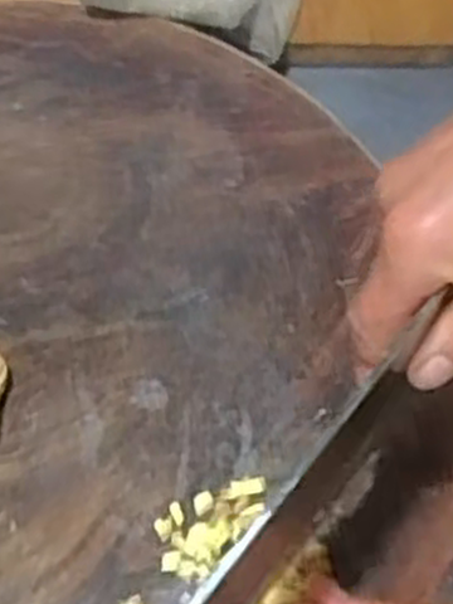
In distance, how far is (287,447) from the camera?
1.389 ft

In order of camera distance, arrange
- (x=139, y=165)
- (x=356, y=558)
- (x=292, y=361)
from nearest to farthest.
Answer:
(x=356, y=558), (x=292, y=361), (x=139, y=165)

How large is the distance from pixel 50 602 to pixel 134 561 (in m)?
0.035

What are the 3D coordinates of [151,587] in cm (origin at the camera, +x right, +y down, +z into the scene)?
(-3.0, 10.9, 39.7)

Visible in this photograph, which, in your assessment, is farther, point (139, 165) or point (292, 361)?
point (139, 165)

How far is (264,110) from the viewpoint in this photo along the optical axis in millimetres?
503

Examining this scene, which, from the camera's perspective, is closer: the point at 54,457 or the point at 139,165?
the point at 54,457

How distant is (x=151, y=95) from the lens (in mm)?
506

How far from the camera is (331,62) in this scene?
1.997ft

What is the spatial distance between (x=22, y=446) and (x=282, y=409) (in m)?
0.112

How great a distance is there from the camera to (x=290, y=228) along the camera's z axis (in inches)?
18.53

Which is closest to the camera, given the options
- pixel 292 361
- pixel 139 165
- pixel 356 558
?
pixel 356 558

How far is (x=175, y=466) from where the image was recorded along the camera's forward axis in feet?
1.375

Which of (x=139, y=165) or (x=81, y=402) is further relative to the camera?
(x=139, y=165)

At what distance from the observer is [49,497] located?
0.413 meters

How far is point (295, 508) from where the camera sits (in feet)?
1.326

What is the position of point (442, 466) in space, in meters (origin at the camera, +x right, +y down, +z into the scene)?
(0.088, 0.065, 0.413)

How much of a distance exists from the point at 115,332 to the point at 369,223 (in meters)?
0.134

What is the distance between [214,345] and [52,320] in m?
0.076

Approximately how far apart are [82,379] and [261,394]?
7.9cm

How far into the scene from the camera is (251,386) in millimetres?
435

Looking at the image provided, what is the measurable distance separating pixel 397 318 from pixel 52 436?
17.7cm

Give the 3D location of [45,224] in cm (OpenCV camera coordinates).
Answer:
(-8.9, -3.8, 47.2)
